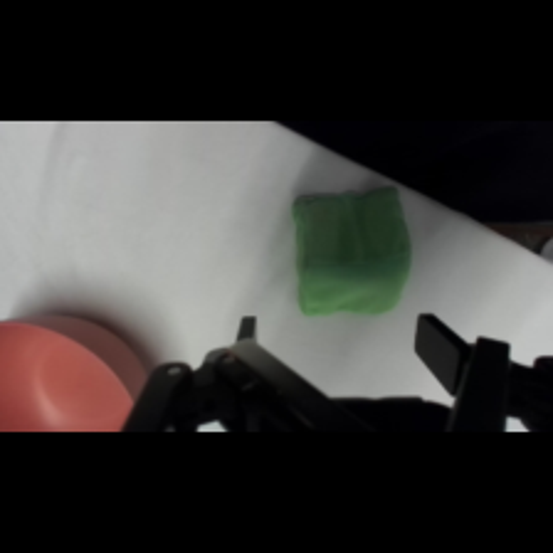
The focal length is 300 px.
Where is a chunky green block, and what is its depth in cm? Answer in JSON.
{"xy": [354, 250], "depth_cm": 20.5}
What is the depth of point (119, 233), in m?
0.252
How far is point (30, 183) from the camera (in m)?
0.246
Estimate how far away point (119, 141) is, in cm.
23.4
